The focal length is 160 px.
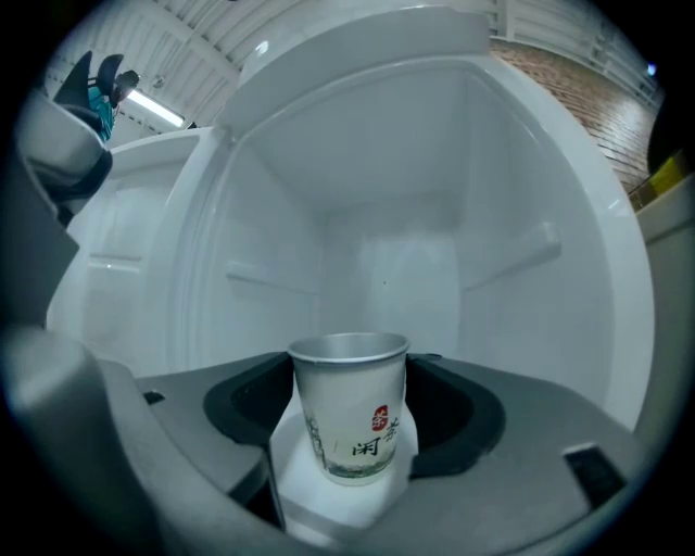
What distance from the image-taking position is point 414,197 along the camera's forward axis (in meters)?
0.22

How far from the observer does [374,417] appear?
63 mm

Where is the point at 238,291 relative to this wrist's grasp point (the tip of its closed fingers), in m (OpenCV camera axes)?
(-0.100, -0.035, 0.036)

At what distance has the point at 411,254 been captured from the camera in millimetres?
213

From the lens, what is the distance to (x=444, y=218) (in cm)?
19.9

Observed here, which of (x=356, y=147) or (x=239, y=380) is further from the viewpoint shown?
(x=356, y=147)

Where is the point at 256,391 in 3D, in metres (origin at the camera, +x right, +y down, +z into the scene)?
(-0.035, 0.046, 0.050)

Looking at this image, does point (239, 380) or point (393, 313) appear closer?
point (239, 380)

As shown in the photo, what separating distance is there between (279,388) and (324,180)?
0.738 ft

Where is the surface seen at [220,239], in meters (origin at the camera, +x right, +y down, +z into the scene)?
(-0.116, -0.031, 0.127)

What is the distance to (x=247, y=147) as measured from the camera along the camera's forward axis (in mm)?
140

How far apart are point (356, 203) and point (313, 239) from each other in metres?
0.09

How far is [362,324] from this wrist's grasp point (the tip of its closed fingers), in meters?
0.12

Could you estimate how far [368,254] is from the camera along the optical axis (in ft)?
0.78

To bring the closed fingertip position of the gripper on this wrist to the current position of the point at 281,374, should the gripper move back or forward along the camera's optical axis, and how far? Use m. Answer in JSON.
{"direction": "back", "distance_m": 0.038}

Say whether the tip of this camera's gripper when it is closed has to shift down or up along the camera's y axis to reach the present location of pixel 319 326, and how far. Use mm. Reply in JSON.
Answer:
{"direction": "down", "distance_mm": 31}

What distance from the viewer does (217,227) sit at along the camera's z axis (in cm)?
12.4

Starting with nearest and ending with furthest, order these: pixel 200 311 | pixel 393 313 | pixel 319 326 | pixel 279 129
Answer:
pixel 200 311 → pixel 279 129 → pixel 393 313 → pixel 319 326

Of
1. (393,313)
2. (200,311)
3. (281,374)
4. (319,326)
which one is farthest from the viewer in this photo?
(319,326)

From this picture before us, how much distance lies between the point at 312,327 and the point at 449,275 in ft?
0.67

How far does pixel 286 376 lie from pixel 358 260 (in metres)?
0.19

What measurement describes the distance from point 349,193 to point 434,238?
0.448 ft

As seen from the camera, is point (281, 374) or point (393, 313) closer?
point (281, 374)

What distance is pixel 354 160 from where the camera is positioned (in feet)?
0.56

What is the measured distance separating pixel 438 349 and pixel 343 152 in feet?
0.86

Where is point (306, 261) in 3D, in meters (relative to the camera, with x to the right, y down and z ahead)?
(-0.061, -0.018, 0.238)

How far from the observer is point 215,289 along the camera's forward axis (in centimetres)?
12.2
